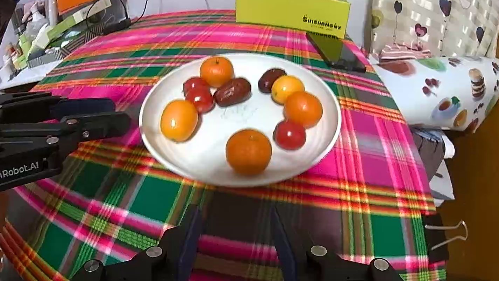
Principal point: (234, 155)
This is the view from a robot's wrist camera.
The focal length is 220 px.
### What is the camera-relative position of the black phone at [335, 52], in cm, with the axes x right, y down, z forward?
(18.2, -18.5, 32.4)

